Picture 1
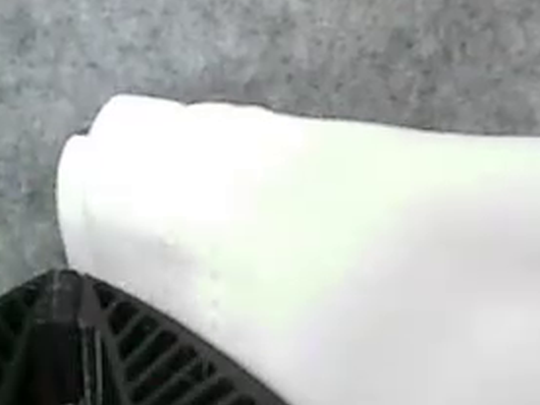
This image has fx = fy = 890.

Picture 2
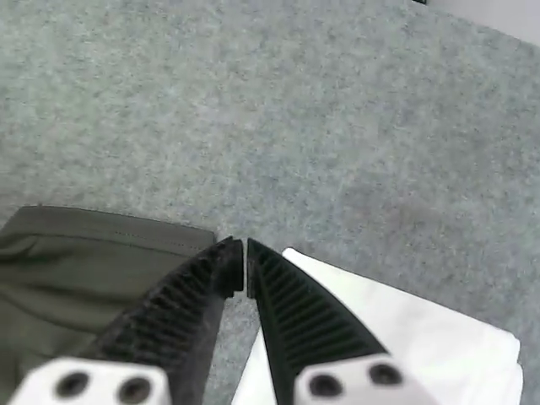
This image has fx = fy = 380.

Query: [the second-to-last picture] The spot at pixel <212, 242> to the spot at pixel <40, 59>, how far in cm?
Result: Around 3.5 cm.
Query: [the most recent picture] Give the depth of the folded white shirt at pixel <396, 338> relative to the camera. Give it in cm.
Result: It's roughly 23.6 cm from the lens.
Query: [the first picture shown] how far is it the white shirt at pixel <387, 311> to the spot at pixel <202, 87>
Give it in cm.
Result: That's roughly 3.9 cm.
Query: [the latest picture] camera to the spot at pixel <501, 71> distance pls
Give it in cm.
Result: 30.0 cm, roughly.
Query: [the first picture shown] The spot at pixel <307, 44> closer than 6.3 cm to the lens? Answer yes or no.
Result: no
